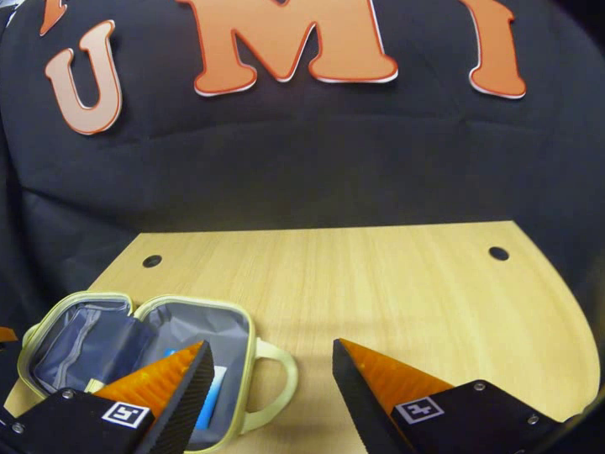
- Measure the suitcase at pixel 138,340 to point 307,327, straight line. In millimetres, please. No need to be exact.
- I'd say 276 millimeters.
- Measure point 237,31 to point 428,388, straight line. In millimetres, please. No need to be exact.
- I'd say 545 millimeters.
- Measure point 99,153 to point 265,335, straight line. In millimetres, please. No need to be exact.
- I'd say 603 millimeters.
- Measure point 407,65 to point 381,155, straight line. In millimetres, please. No need to be exact.
- I'd say 210 millimeters.
- How far is point 428,388 from where the picture was taken (millimetres)? No need to be exact.
- It's about 86 millimeters away.
- Which one is deeper in the image, point 265,335 or the suitcase at pixel 138,340?
- Point 265,335 is farther.
- Camera-to-point 99,153 range (millimetres)? No need to be exact.
- Estimated at 495 millimeters.
- Give me the depth of point 381,155. In millimetres, please. No need to be exact.
- Estimated at 496 millimeters.
